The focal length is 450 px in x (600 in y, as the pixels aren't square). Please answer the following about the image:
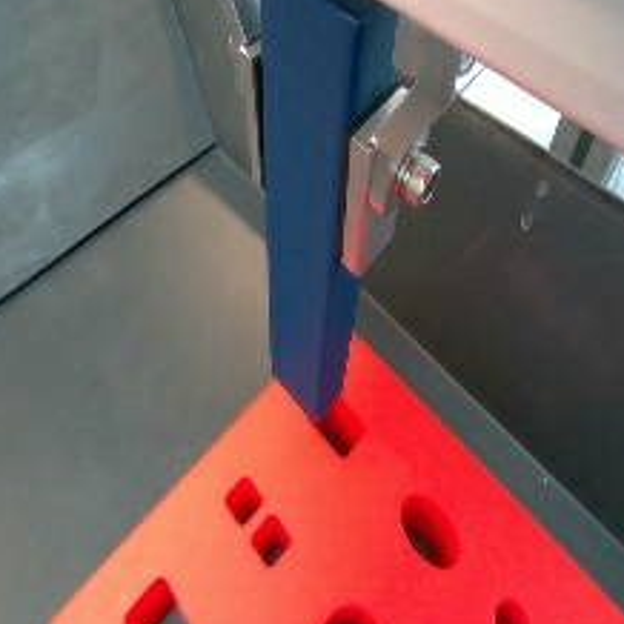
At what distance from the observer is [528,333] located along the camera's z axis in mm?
314

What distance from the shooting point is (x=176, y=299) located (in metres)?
0.401

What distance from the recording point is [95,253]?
425 millimetres

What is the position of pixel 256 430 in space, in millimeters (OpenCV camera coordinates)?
(-37, 58, 292)

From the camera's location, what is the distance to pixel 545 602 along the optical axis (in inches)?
9.77

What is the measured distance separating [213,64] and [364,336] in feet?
0.866

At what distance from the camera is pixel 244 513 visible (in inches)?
11.51

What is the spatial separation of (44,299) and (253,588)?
289 mm

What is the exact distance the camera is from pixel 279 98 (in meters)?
0.123

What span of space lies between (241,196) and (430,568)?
0.320m

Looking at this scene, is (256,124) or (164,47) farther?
(164,47)

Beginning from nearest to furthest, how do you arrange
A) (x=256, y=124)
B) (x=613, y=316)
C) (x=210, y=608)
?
1. (x=256, y=124)
2. (x=210, y=608)
3. (x=613, y=316)

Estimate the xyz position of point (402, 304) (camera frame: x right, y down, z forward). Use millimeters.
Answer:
(76, -5, 383)

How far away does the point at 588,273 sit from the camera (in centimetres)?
27.7

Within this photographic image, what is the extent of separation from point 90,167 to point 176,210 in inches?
3.49

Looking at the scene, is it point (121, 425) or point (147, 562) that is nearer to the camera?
point (147, 562)

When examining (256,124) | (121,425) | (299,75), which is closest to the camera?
(299,75)

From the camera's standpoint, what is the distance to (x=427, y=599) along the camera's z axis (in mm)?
248

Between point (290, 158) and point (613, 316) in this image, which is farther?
point (613, 316)

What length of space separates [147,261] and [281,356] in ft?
0.878

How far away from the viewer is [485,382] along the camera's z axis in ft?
1.145

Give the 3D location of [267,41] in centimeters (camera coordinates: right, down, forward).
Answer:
(-1.2, -5.3, 11.5)

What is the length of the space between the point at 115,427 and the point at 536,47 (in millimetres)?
348
